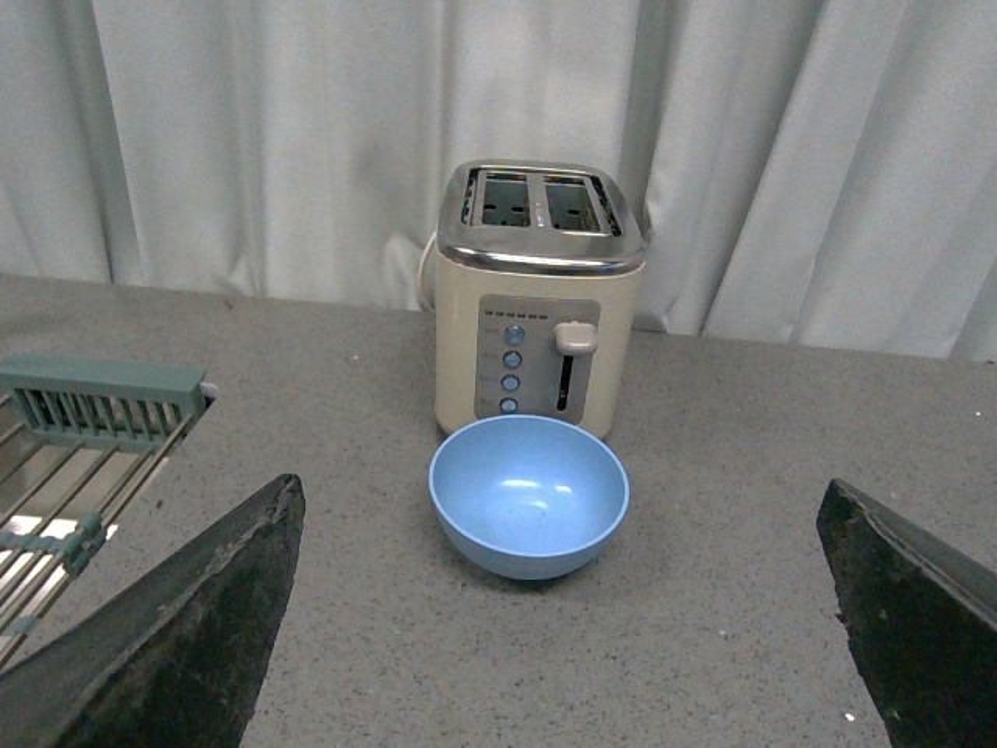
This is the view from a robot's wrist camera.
Q1. From the wrist camera view, how far is the blue bowl at (531, 494) from the fingertips? Report lengths in millimetres. Roughly is fine.
A1. Approximately 382 mm.

Q2. I need the distance from the fingertips to the toaster at (538, 250). Report lengths in millimetres. Roughly is fine.
A2. 338 mm away.

